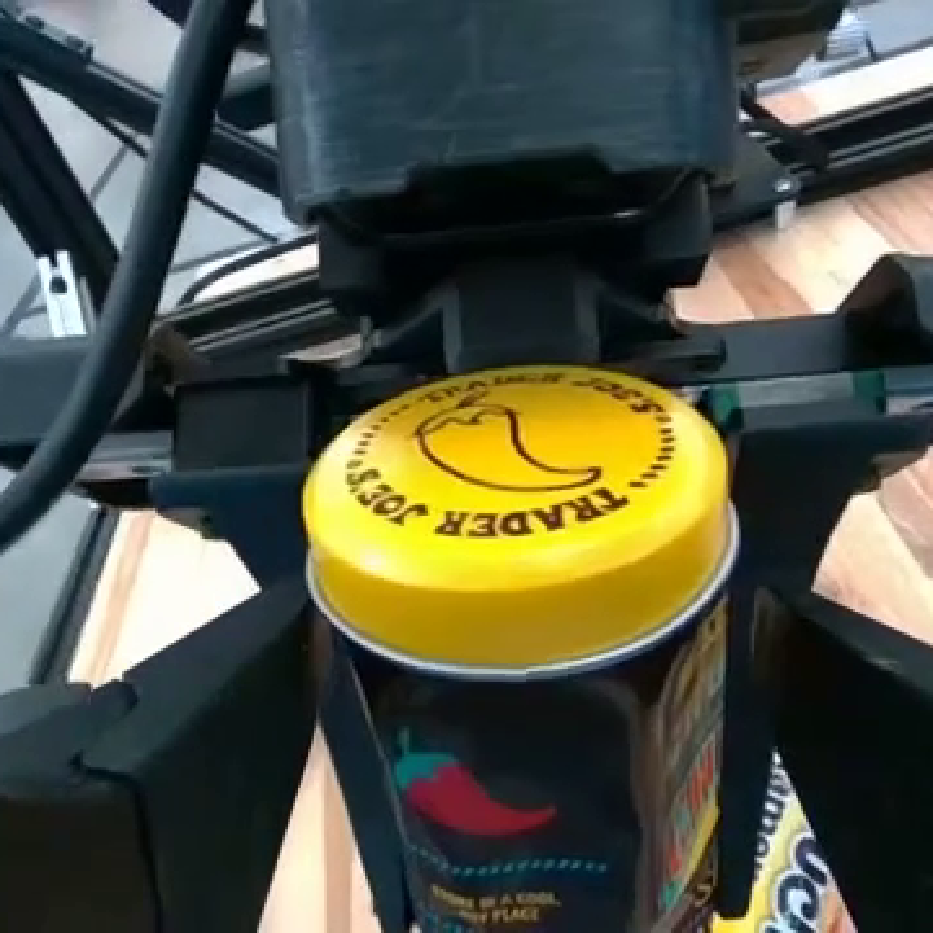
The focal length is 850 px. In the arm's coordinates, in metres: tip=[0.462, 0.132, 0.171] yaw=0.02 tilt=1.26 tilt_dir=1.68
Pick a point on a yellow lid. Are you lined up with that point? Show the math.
Yellow lid: at (519, 493)
Spot straight below the gripper: (546, 612)
Gap right in the image ≈ 0.003 m
Gap up in the image ≈ -0.007 m, after correcting for the viewing angle (in raw pixels, the point is above the landing spot)
Image right, in the arm's axes = (cos(yaw), sin(yaw)) = (cos(0.02), sin(0.02)) = (1.000, 0.020)
Image up, in the arm's axes = (-sin(yaw), cos(yaw)) = (-0.020, 1.000)
Move = gap right × image right + gap up × image up = 0.003 × (1.000, 0.020) + (-0.007) × (-0.020, 1.000) = (0.003, -0.007) m
Goal = tip + move = (0.462, 0.132) + (0.003, -0.007) = (0.465, 0.125) m
Length of the move = √(0.003² + (-0.007)²) = 0.008 m
Lined up (within 0.02 m)? 0.008 < 0.02, so yes
